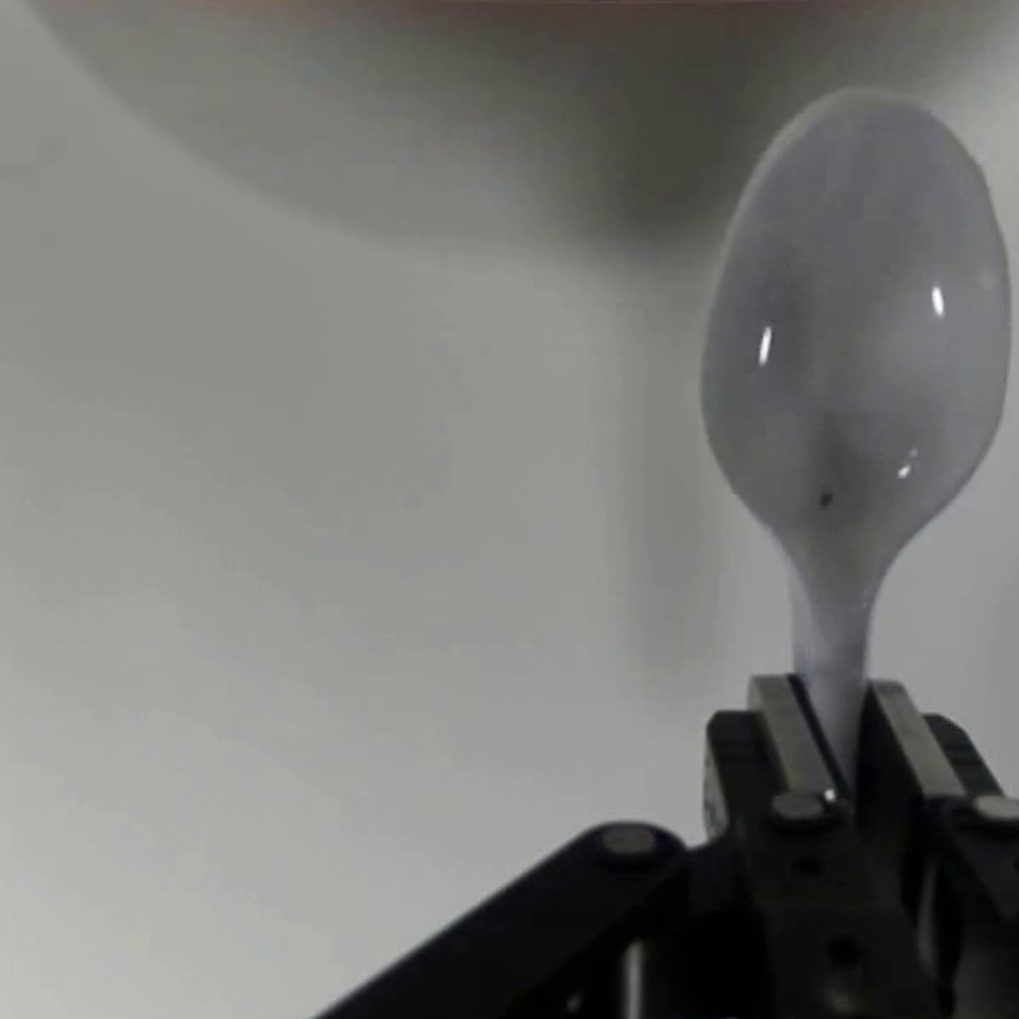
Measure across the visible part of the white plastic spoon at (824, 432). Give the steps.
Physical span ≈ 3.8 cm
Opposite edges: (704, 421), (986, 448)
Span in the image = √((986 - 704)² + (448 - 421)²) = 283 px
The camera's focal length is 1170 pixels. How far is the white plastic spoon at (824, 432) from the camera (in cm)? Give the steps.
Distance = focal length · physical span / span in the image = 1170 · 3.8 / 283 = 15.7 cm
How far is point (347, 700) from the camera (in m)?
0.246
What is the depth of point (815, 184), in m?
0.152
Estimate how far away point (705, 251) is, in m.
0.228
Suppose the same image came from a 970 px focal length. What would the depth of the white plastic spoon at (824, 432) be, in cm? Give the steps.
Distance = focal length · physical span / span in the image = 970 · 3.8 / 283 = 13.0 cm
